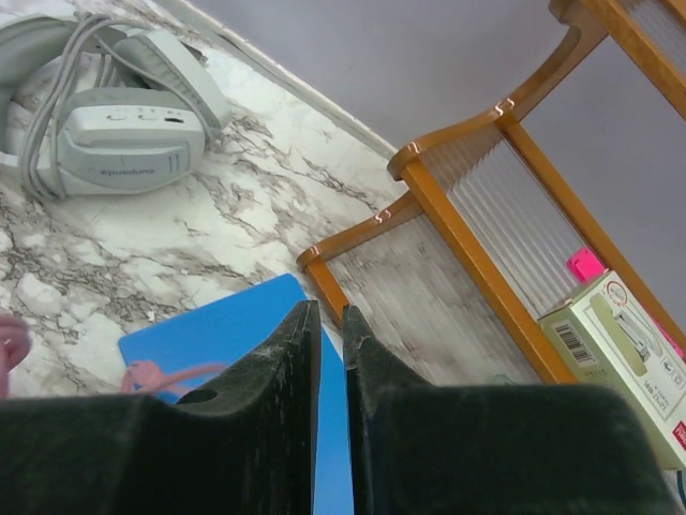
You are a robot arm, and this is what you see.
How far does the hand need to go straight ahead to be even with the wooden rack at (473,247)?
4.4 in.
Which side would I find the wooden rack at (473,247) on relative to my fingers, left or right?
Easy: right.
